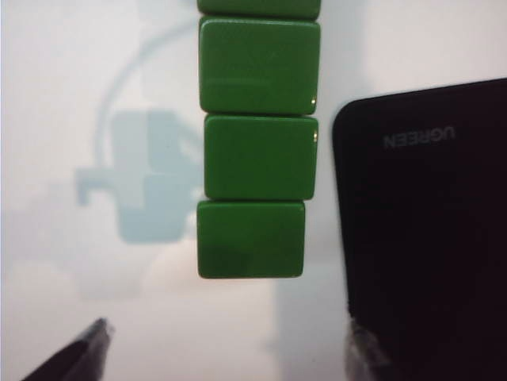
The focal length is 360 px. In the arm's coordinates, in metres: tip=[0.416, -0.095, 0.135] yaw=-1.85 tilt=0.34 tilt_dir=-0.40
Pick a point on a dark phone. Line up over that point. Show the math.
Dark phone: pixel (421, 155)
Where the gripper would land: (232, 263)
Offset right in the picture ≈ 0.094 m
Offset up in the picture ≈ 0.043 m
Picture right, in the arm's axes = (cos(yaw), sin(yaw)) = (cos(-1.85), sin(-1.85)) = (-0.276, -0.961)
Picture up, in the arm's axes = (-sin(yaw), cos(yaw)) = (0.961, -0.276)
Move = offset right × picture right + offset up × picture up = 0.094 × (-0.276, -0.961) + 0.043 × (0.961, -0.276) = (0.015, -0.102) m
Goal = tip + move = (0.416, -0.095) + (0.015, -0.102) = (0.431, -0.197) m
Length of the move = √(0.015² + (-0.102)²) = 0.103 m
Lined up to begin with (within 0.02 m)? 0.103 ≥ 0.02, so no
